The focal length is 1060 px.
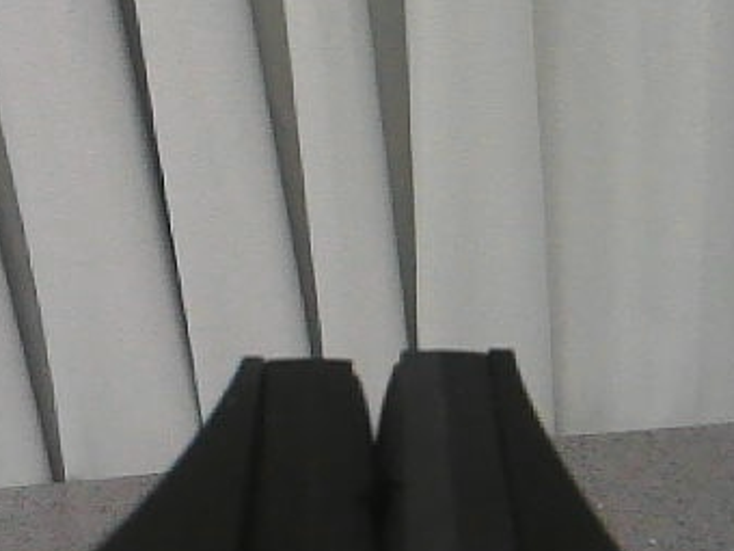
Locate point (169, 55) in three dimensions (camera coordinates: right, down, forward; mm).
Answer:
(-114, -127, 608)

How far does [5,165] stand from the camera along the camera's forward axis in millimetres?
660

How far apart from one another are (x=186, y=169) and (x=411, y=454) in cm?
56.2

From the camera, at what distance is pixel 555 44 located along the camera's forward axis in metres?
0.657

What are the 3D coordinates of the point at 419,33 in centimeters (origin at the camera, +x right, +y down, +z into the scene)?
(3.1, -14.0, 60.9)

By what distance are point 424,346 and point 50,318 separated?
238 millimetres

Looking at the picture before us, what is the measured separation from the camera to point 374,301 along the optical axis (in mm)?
686

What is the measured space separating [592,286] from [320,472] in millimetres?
645

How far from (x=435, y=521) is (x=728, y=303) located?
660 mm

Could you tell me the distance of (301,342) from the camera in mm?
695

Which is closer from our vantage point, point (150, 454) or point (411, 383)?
point (411, 383)

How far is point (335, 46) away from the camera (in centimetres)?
61.1

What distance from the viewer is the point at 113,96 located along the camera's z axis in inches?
24.59

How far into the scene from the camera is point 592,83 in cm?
66.7

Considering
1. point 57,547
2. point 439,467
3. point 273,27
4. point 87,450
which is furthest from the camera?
point 87,450

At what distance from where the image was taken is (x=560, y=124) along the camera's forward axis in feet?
2.224

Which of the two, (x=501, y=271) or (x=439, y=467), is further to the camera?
(x=501, y=271)

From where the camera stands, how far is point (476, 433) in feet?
0.311

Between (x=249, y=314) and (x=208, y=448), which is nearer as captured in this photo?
(x=208, y=448)

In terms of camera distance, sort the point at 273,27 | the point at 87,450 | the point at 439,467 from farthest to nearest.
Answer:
1. the point at 87,450
2. the point at 273,27
3. the point at 439,467

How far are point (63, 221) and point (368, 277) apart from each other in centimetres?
19.1

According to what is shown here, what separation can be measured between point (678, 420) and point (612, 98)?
0.228 metres

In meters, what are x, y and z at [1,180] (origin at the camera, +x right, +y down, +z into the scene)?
(-0.228, -0.059, 0.666)
